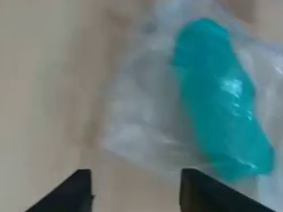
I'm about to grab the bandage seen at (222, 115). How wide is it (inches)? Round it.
2 in.
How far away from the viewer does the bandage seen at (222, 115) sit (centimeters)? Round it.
22 cm.
